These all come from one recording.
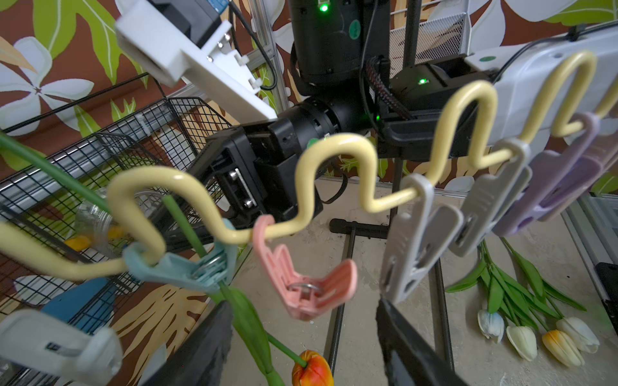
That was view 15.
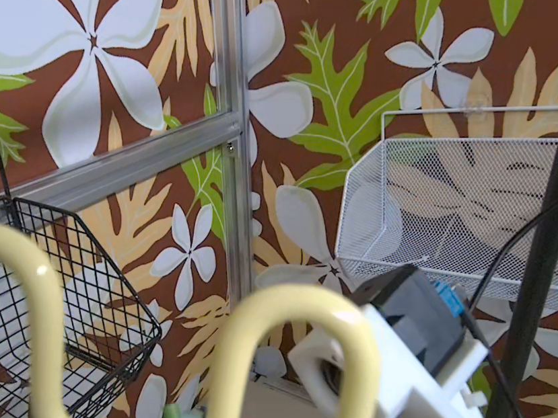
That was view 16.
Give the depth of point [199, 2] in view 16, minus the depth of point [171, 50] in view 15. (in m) 0.459 m
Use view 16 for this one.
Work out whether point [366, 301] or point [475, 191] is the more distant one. Point [475, 191]
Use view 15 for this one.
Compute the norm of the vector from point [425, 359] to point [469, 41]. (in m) Approx. 0.571 m
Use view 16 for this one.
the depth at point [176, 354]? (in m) Approx. 0.624 m
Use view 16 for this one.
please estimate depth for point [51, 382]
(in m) Approx. 0.073 m
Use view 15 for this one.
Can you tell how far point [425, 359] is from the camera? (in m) Approx. 0.063 m
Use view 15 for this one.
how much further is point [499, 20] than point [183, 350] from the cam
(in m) Approx. 0.339 m
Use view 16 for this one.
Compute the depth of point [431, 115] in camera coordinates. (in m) Approx. 0.542 m
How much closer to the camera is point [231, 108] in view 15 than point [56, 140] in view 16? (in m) 0.258 m
